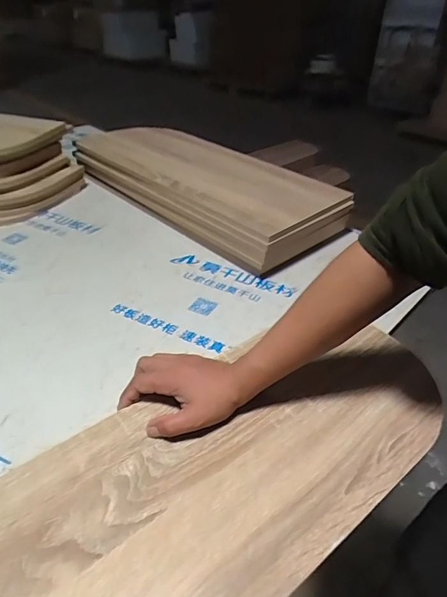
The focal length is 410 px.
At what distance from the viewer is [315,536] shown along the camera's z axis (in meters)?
0.35

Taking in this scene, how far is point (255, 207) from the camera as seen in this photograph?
698 millimetres

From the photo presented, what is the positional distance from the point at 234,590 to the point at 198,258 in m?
0.51

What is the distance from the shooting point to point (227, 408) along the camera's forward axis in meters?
0.42

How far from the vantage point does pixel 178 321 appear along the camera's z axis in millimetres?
585

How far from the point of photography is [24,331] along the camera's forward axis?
562mm

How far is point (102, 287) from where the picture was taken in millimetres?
639

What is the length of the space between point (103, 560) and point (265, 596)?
0.436 feet

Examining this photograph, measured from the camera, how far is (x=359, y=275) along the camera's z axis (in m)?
0.36

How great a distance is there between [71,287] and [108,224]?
0.715ft

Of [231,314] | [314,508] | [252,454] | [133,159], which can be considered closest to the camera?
[314,508]

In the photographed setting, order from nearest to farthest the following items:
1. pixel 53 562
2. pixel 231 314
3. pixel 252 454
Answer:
pixel 53 562, pixel 252 454, pixel 231 314

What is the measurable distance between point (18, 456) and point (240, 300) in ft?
1.17

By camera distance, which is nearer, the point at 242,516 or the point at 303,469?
the point at 242,516

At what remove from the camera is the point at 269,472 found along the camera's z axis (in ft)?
1.31

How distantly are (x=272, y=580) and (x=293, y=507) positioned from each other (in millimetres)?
63

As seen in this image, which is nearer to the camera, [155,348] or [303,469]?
[303,469]

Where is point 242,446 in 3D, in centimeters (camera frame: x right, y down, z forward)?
(1.9, 15.1, 42.1)

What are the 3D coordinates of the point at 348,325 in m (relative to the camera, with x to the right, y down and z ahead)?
(0.118, 0.026, 0.390)

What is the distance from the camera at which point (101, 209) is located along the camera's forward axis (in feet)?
2.83

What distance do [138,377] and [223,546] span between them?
7.27 inches

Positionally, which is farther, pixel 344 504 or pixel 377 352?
pixel 377 352

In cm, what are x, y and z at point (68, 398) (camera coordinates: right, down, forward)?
(-18.1, 11.6, 47.9)
